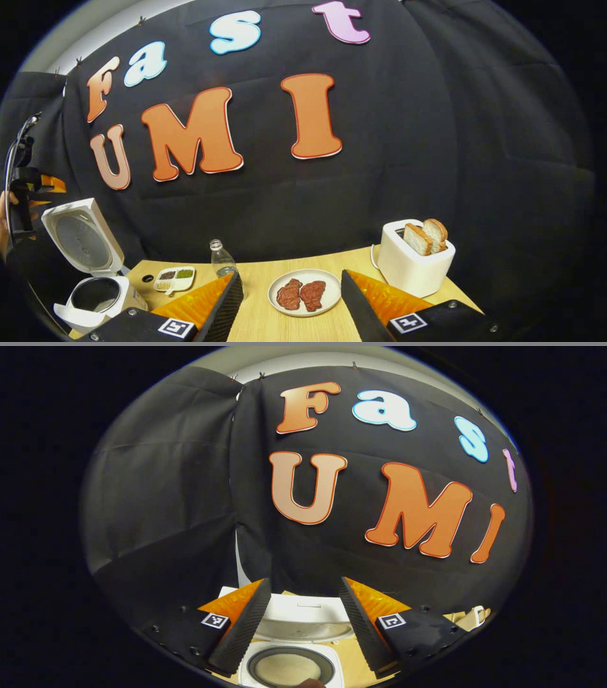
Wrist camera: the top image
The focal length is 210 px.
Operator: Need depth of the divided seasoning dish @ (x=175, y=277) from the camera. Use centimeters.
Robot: about 53.9 centimeters
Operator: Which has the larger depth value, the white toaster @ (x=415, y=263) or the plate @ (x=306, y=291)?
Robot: the plate
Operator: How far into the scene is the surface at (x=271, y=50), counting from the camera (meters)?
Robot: about 0.574 meters
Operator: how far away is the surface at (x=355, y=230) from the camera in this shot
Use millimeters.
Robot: about 717 millimeters
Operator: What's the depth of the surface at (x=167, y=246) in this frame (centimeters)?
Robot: about 68.1 centimeters
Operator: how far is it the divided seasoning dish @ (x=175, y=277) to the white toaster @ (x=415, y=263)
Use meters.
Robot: about 0.758 meters
